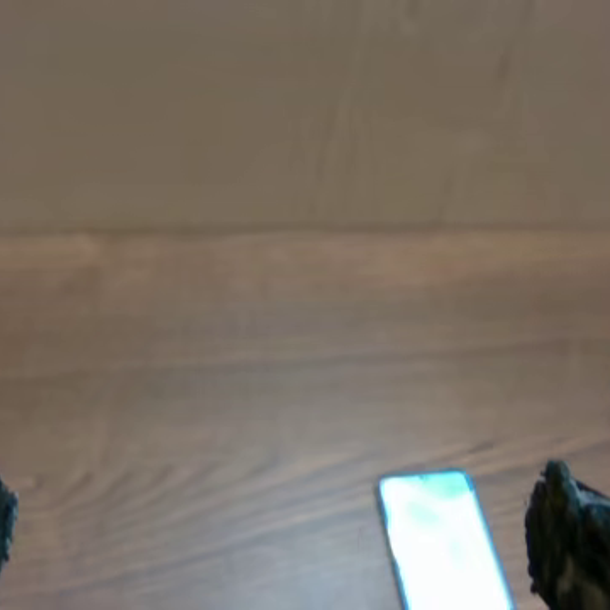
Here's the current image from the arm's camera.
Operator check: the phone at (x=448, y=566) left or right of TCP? Right.
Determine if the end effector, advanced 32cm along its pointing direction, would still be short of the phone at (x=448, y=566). No.
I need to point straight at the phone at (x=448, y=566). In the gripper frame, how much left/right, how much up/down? Right by 12.4cm and down by 27.1cm.
